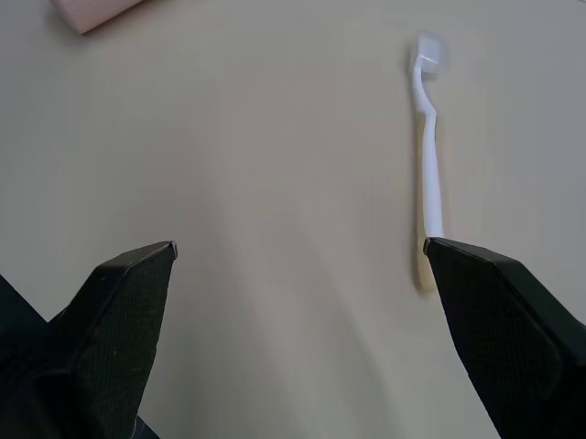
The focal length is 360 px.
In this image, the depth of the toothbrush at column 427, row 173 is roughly 20.2 centimetres.
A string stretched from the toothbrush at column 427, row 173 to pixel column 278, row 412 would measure 14.5 centimetres.
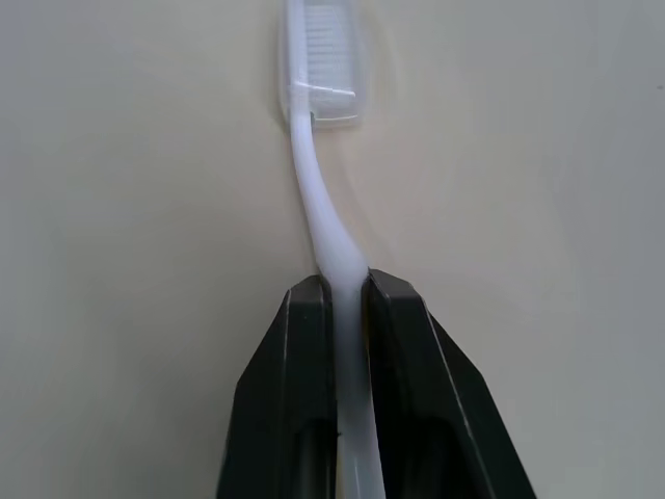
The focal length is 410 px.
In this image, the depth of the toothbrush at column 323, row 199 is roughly 9.7 centimetres.
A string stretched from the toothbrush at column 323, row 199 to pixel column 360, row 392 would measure 4.4 centimetres.
